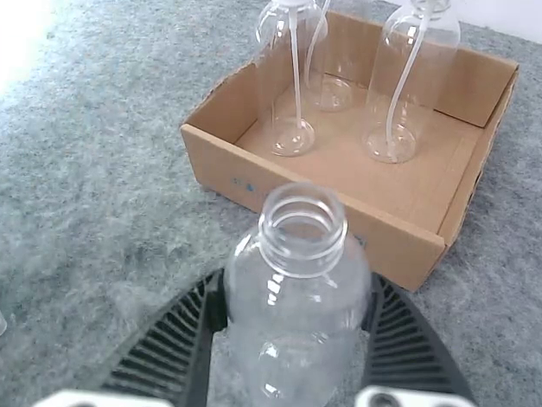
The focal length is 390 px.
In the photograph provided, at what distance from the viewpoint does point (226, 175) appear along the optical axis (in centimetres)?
23.7

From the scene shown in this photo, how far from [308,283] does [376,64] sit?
0.184 metres

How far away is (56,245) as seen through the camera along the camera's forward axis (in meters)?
0.248

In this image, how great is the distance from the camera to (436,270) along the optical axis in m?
0.233

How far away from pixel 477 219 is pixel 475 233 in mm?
11

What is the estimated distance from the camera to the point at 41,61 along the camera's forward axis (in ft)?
1.204

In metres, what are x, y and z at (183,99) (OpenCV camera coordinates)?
(-0.073, -0.087, 0.328)

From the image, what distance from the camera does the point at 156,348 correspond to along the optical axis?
92 millimetres

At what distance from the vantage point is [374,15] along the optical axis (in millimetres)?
401

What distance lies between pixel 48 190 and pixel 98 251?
0.223 ft

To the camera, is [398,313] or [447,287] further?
[447,287]

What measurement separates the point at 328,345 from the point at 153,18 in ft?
1.294

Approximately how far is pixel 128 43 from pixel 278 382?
35.6cm

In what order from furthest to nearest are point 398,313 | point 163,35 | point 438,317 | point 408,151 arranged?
point 163,35 > point 408,151 > point 438,317 > point 398,313

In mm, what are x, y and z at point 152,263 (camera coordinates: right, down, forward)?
(-72, 36, 238)

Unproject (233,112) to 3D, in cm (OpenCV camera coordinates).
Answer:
(-2.6, -6.4, 27.4)

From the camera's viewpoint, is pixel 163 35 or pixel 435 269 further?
pixel 163 35

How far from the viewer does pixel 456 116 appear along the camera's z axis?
0.300m

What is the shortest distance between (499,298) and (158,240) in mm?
206

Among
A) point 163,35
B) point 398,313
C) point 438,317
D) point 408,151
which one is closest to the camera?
point 398,313

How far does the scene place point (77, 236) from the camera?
251mm

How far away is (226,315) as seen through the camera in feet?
0.400
